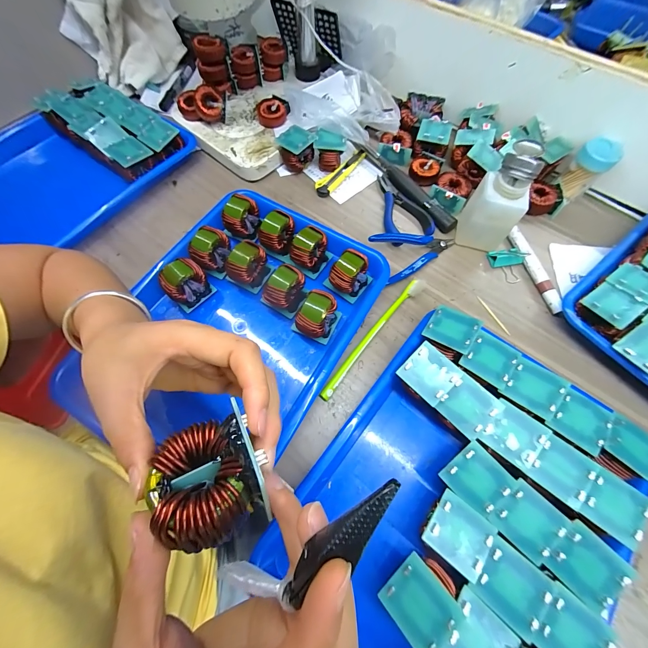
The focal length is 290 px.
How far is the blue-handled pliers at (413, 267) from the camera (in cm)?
38.2
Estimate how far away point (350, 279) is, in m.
0.326
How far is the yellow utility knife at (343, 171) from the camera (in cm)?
44.0
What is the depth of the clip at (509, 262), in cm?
37.3
